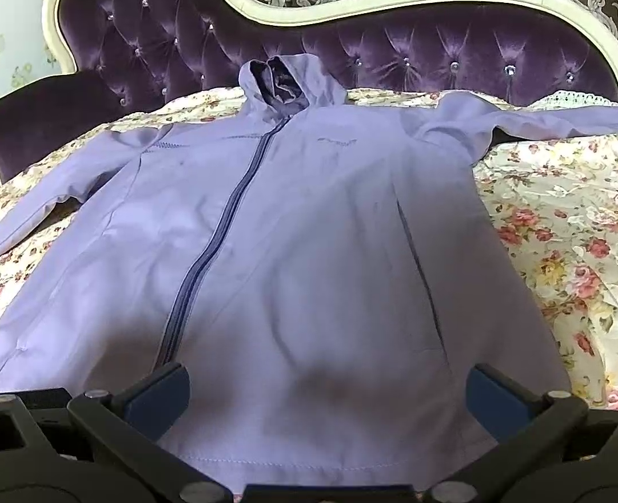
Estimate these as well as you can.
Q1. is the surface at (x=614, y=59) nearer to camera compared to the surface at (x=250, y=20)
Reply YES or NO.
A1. YES.

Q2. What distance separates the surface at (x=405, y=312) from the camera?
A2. 9.1 in.

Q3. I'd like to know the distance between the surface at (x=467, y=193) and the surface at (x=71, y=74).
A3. 36.2 in.

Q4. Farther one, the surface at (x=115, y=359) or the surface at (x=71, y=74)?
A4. The surface at (x=71, y=74).

